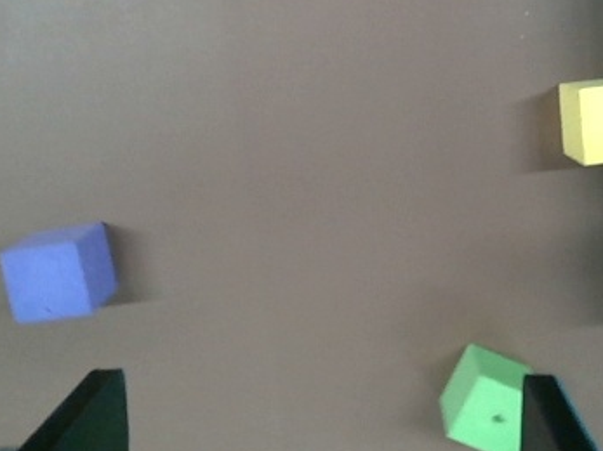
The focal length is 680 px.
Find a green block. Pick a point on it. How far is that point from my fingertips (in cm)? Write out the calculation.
Where the fingertips would meet: at (330, 389), depth ≈ 16.4 cm
Green block: at (480, 401), depth ≈ 54.2 cm
Forward = object depth − fingertip depth = 54.2 − 16.4 = 37.8 cm
Right of the fingertips ≈ 9.6 cm
Down from the fingertips ≈ 14.8 cm
Total distance = √(forward² + right² + down²) = √(37.8² + 9.6² + 14.8²) = 41.7 cm
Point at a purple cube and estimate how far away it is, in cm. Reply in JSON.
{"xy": [59, 273], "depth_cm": 52.8}
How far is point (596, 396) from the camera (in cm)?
60.5
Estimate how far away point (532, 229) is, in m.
0.583
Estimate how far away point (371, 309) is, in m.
0.593
